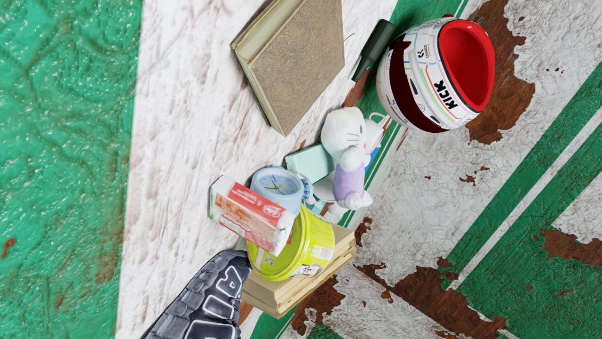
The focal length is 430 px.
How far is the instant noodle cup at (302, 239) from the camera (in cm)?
75.4
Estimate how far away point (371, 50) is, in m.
0.80
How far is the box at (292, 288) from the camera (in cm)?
91.3
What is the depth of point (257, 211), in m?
0.56
